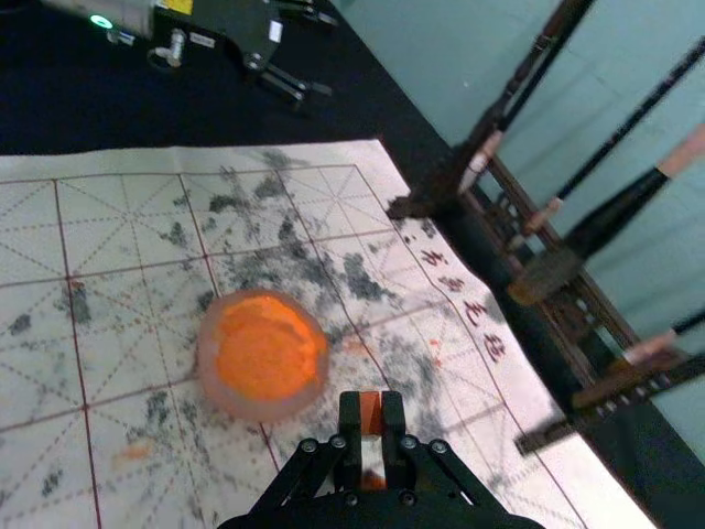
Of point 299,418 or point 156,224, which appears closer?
point 299,418

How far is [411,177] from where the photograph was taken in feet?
1.696

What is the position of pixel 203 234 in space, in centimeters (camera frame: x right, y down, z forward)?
(-12.6, -2.6, 37.2)

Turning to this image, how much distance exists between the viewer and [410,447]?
0.133 m

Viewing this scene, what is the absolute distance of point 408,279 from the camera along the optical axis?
414 millimetres

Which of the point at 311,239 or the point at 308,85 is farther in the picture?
the point at 311,239

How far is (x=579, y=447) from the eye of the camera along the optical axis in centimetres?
35.2

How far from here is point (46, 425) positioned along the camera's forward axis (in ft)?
0.832

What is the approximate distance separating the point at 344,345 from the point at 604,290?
28.4cm

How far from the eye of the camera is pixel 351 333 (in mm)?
358

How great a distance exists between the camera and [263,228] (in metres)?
0.400

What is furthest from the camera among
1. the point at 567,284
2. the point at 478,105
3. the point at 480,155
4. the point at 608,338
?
the point at 478,105

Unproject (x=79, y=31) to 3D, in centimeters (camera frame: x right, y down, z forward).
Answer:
(-30.5, -26.4, 48.6)

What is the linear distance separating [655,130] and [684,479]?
303mm

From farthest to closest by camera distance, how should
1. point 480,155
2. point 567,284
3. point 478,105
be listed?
point 478,105 → point 480,155 → point 567,284

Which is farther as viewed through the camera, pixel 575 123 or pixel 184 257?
pixel 575 123

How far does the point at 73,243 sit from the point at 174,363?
0.418 ft

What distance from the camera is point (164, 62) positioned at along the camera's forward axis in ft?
1.175

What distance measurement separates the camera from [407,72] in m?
0.641

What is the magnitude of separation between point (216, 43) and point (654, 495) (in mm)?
509

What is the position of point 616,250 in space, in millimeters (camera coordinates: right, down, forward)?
(264, -14, 427)

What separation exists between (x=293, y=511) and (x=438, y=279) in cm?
34.3

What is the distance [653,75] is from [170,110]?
1.523ft
